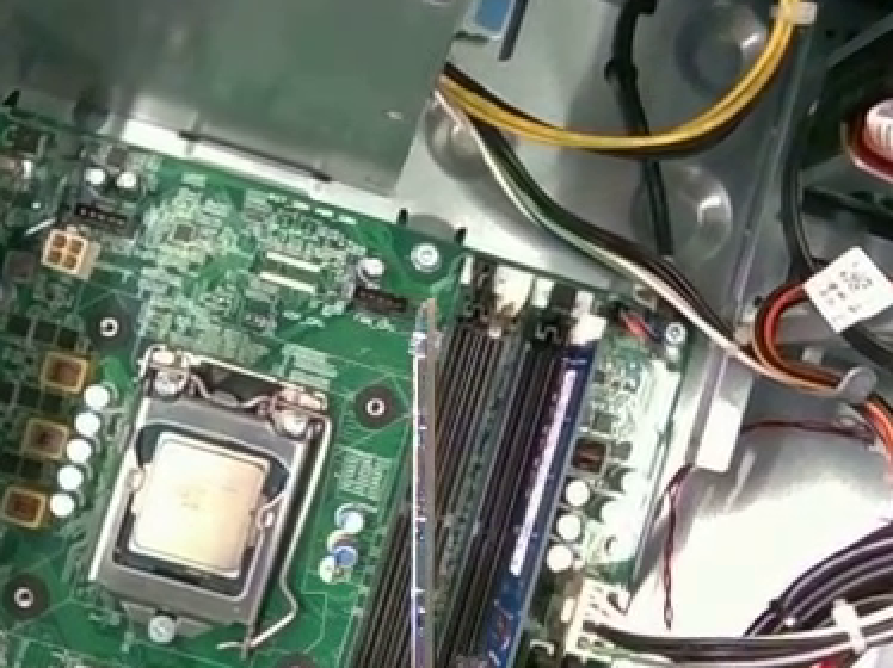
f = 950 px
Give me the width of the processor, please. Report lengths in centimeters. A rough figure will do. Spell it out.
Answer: Three centimetres
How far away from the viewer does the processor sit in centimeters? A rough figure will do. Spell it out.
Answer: Twenty-five centimetres
